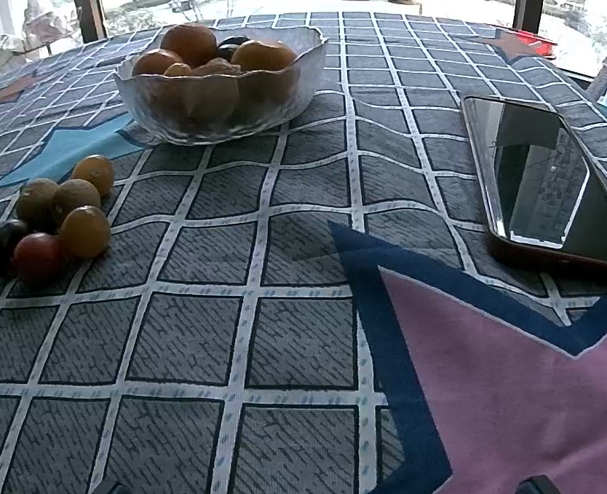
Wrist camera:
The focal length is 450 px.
sensor-to-surface at column 182, row 183 distance (centimetres): 21.7
the surface at column 462, row 8 z distance from camera (centimetres): 180.7
measured depth of the surface at column 371, row 25 (centimetres): 47.9
the surface at column 54, row 45 observed depth (centimetres): 142.5
proximity winner the surface at column 311, row 42 vs the surface at column 542, row 484: surface at column 542, row 484
